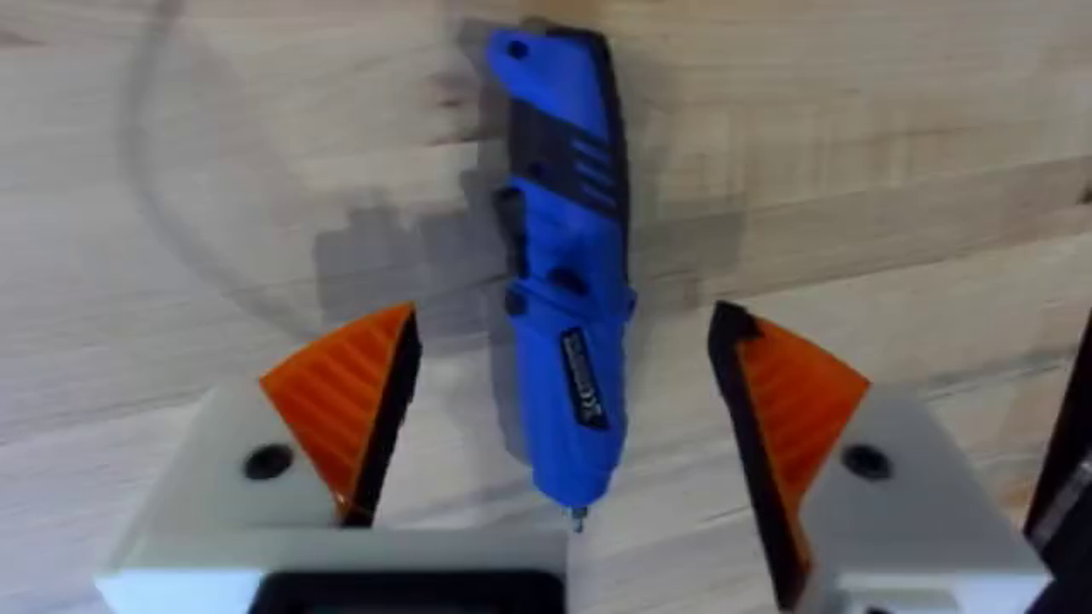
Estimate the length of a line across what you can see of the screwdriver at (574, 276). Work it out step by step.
Physical size ≈ 4.6 cm
Edge pixels: (509, 281), (626, 273)
Size in pixels = √((626 - 509)² + (281 - 273)²) = 117 px
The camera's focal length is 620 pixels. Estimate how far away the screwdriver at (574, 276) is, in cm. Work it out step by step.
Distance = focal length × physical size / size in pixels = 620 × 4.6 / 117 = 24.4 cm
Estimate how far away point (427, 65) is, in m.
0.233
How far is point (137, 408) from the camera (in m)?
0.249
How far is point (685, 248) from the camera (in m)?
0.292
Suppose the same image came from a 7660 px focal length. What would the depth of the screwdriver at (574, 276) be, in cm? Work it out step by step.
Distance = focal length × physical size / size in pixels = 7660 × 4.6 / 117 = 301.2 cm
